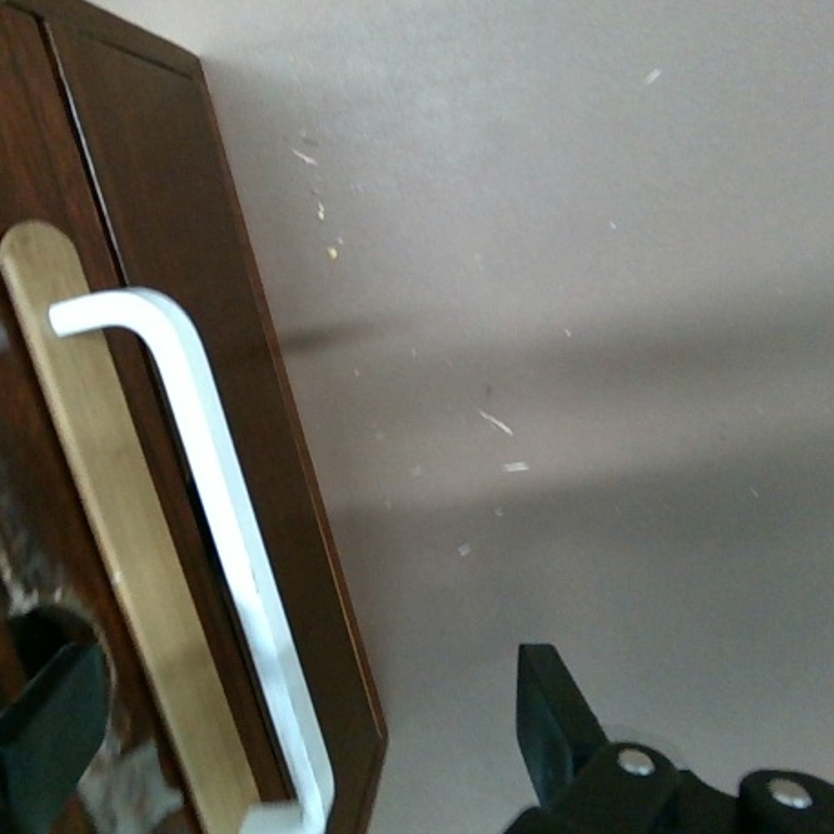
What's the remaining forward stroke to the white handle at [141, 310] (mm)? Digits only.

11

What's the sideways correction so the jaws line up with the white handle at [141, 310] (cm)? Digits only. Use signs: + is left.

+4

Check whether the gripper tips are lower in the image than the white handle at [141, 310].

yes

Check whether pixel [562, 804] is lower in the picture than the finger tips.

yes

